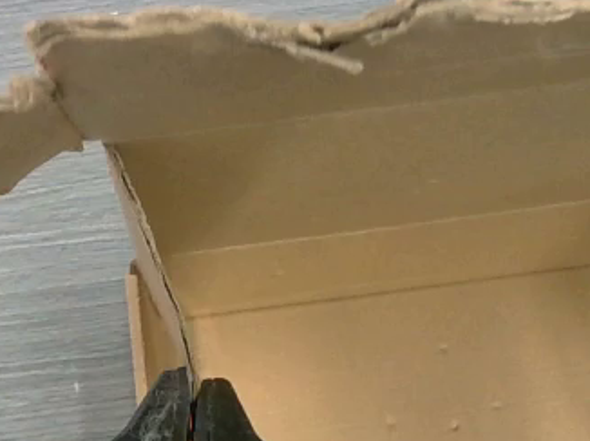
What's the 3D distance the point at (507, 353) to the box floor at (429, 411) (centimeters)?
The distance is about 4.9 cm.
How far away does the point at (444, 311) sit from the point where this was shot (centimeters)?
It's 35.6 cm away.
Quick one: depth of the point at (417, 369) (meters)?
It's about 0.343 m away.
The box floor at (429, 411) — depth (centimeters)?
Around 33.6 cm.
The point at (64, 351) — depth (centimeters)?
32.9 cm or so.
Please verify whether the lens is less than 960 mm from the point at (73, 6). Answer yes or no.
Yes.
